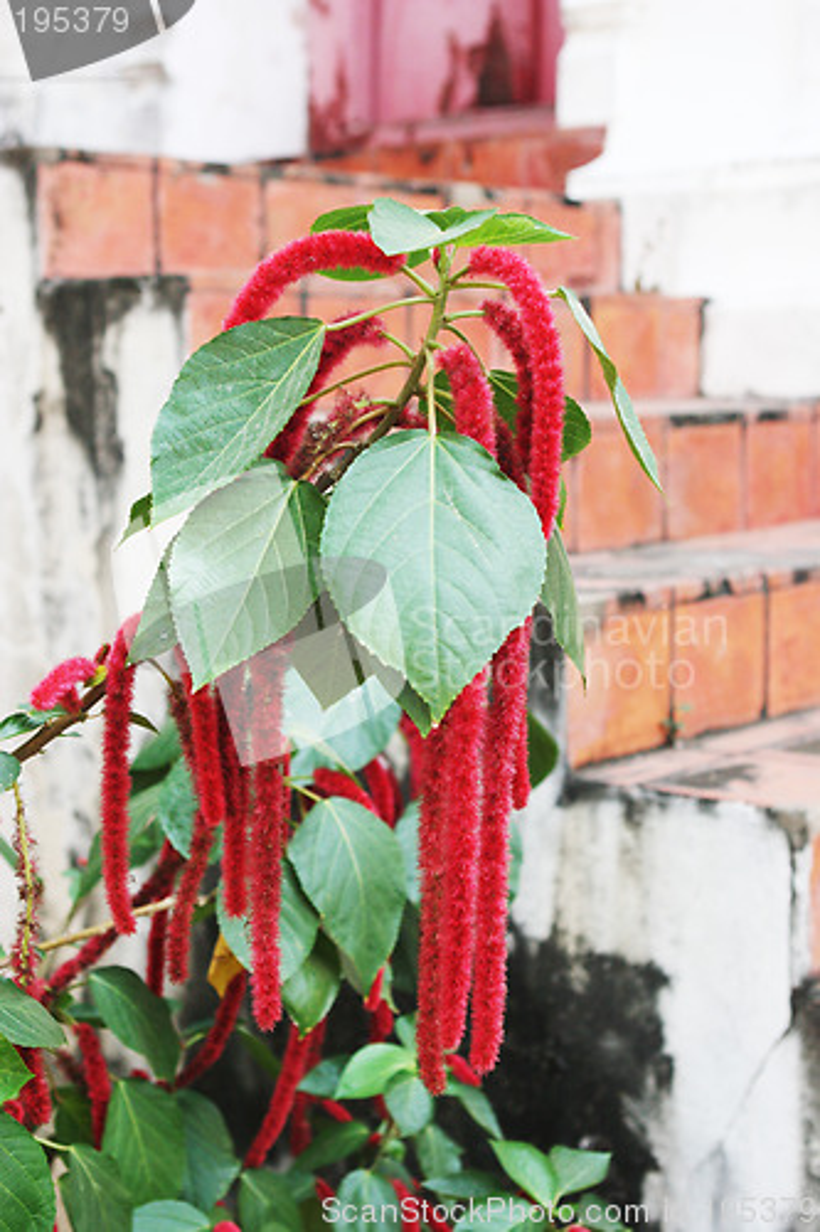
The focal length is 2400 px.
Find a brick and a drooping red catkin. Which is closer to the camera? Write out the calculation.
Brick: pixel (621, 688), depth ≈ 263.5 cm
Drooping red catkin: pixel (496, 848), depth ≈ 152.2 cm
Comparison: 152.2 < 263.5
Closer: drooping red catkin
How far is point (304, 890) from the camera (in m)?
2.050
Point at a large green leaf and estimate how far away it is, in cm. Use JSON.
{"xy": [432, 558], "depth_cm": 147.7}
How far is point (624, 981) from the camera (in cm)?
245.9
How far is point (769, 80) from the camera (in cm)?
389.0
